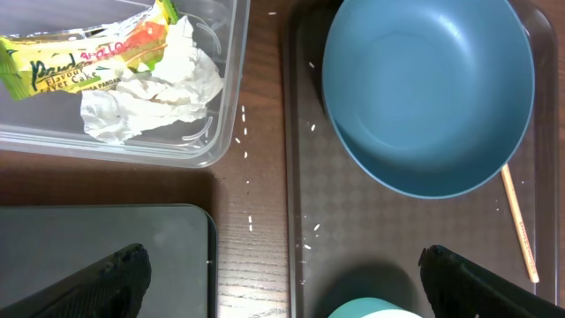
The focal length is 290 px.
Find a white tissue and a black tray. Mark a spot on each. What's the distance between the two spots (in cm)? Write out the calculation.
White tissue: pixel (161, 96), depth ≈ 20.7 cm
Black tray: pixel (380, 224), depth ≈ 28.5 cm
Gap across the image ≈ 21.4 cm
Depth gap = 28.5 − 20.7 = 7.8 cm
Total distance = √(gap across the image² + depth gap²) = √(21.4² + 7.8²) = 22.8 cm
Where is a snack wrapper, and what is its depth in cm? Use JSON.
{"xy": [73, 61], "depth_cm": 20.4}
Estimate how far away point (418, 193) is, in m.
0.24
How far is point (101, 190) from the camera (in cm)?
23.9
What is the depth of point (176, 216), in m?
0.25
